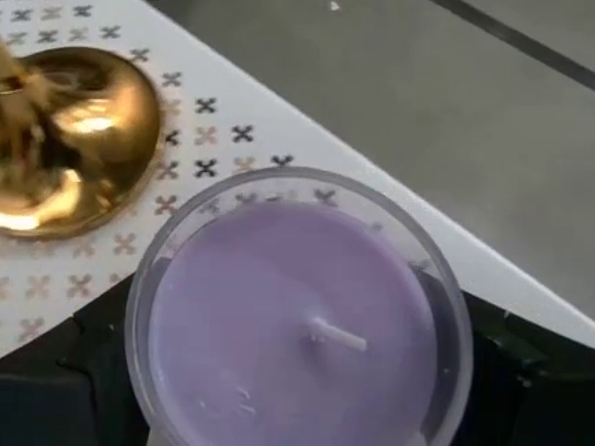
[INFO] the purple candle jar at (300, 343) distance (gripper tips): 4 cm.
